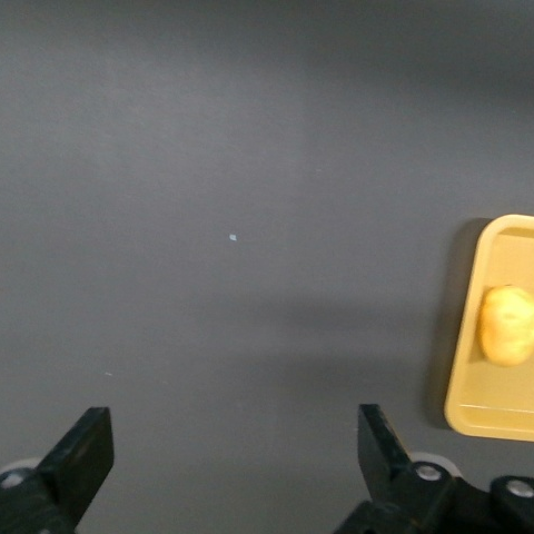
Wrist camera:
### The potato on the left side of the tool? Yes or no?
No.

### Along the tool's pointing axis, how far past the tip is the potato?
307 mm.

